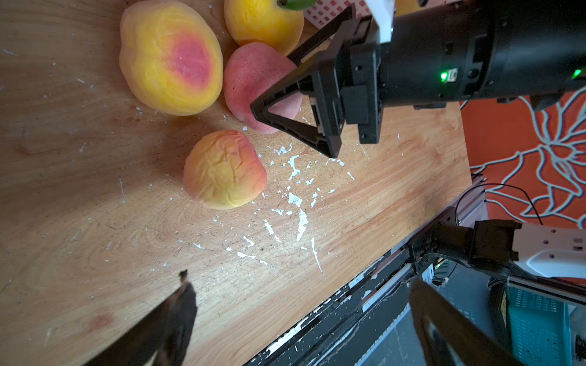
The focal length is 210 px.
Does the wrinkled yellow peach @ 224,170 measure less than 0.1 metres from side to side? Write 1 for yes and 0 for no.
1
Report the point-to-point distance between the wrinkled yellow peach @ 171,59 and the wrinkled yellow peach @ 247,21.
approximately 0.088 metres
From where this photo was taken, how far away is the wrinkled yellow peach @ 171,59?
approximately 0.143 metres
